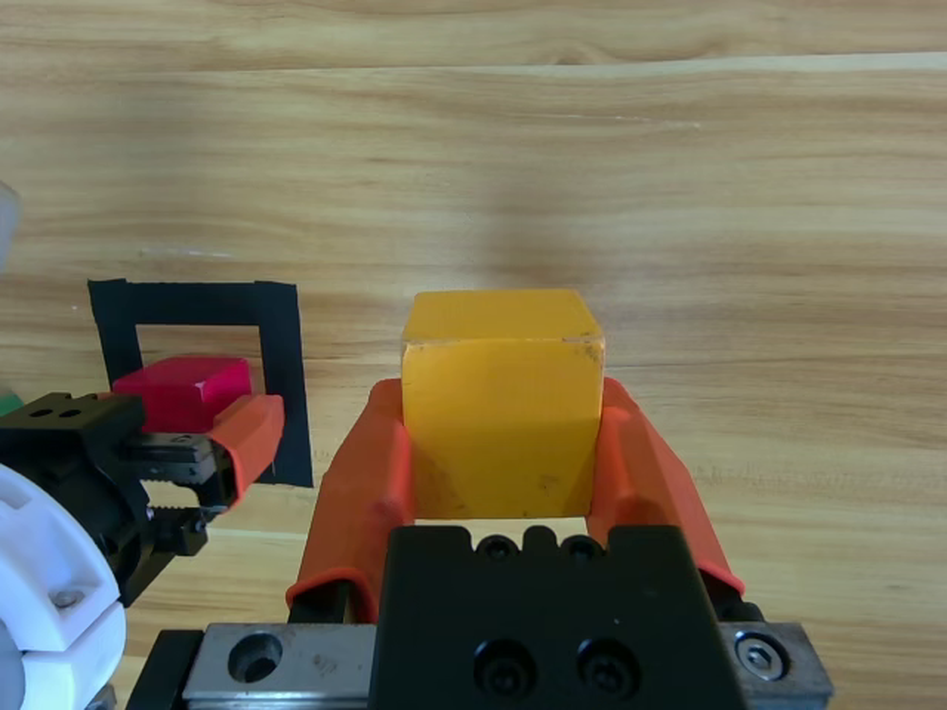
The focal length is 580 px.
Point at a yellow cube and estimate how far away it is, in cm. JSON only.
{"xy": [500, 366], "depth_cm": 11.7}
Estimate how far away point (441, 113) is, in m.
0.23
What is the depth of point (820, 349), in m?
0.24
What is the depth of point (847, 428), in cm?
25.3
